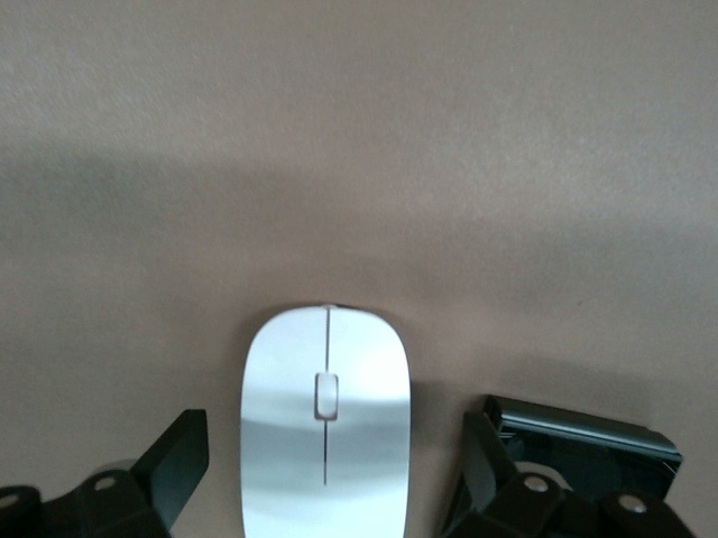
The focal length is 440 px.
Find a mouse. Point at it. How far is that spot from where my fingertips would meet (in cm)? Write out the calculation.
Where the fingertips would meet: at (335, 438), depth: about 16.4 cm
Mouse: at (325, 406), depth: about 14.0 cm
Forward = object depth - fingertip depth = 14.0 - 16.4 = -2.4 cm
Right of the fingertips: about -0.1 cm
Down from the fingertips: about -2.0 cm
Straight-line distance = sqrt(forward^2 + right^2 + down^2) = sqrt((-2.4)^2 + (-0.1)^2 + (-2.0)^2) = 3.1 cm
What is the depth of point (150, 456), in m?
0.120
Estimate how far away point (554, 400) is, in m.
0.164
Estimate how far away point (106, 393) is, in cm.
15.8
